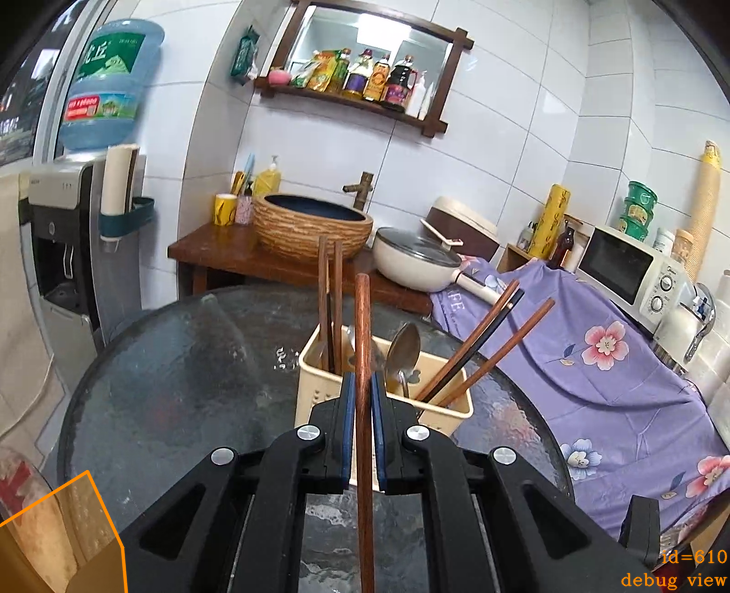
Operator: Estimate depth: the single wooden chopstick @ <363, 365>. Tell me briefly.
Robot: Looks like 4.6 inches.
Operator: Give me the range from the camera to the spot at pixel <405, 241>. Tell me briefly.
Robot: 31.7 inches from the camera.
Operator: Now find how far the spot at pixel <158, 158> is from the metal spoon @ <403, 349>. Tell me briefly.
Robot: Somewhere around 33.8 inches.
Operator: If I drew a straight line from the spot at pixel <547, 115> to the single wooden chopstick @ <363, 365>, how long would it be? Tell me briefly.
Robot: About 59.2 inches apart.
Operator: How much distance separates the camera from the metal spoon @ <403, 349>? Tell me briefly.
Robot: Close to 9.2 inches.
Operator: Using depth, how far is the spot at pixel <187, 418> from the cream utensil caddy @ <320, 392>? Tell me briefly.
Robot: Best guess: 7.9 inches.
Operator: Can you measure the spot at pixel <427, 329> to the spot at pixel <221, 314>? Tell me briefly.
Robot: Just about 17.6 inches.
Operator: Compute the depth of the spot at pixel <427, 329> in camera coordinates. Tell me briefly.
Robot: Somewhere near 25.4 inches.
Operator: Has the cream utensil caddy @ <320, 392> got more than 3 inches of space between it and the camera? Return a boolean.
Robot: true
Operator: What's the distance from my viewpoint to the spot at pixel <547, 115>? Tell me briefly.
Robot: Close to 35.0 inches.
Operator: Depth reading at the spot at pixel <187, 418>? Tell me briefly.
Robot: 10.6 inches from the camera.
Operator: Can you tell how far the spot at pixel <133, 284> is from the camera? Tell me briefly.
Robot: About 27.6 inches.
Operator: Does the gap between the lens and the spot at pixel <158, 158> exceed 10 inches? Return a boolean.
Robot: true
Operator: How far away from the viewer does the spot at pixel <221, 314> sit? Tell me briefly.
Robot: 18.4 inches.
